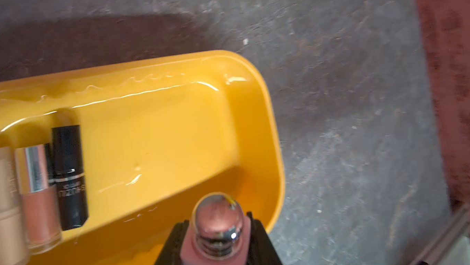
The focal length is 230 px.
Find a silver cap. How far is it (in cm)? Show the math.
Pixel: (218, 215)
Endpoints: (191, 222), (242, 228)
Size in pixels = sqrt((242 - 191)^2 + (228 - 222)^2) = 51 px
Actual size: about 1.6 cm
Depth = focal length * actual size / size in pixels = 230 * 1.6 / 51 = 7.2 cm
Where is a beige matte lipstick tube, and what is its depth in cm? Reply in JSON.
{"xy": [6, 238], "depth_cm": 16.6}
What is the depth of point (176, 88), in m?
0.244
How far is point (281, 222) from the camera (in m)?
0.304
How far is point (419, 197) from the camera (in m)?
0.461
